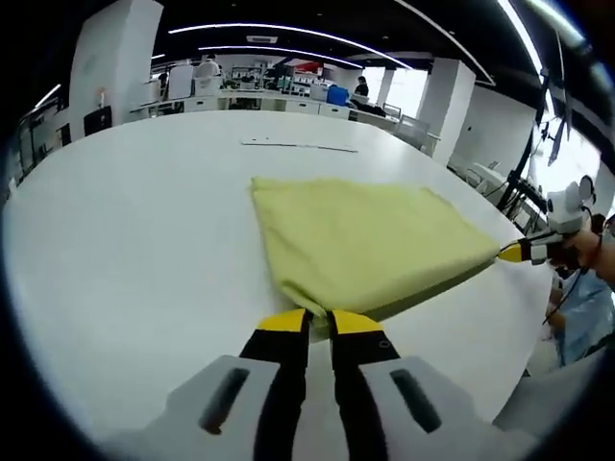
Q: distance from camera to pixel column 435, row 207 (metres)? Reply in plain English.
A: About 0.320 metres from the camera.
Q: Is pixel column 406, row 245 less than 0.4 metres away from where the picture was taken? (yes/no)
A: Yes
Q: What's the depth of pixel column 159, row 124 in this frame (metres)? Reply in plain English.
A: I'd say 0.534 metres.
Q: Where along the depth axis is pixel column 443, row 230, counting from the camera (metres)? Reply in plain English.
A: Approximately 0.259 metres.
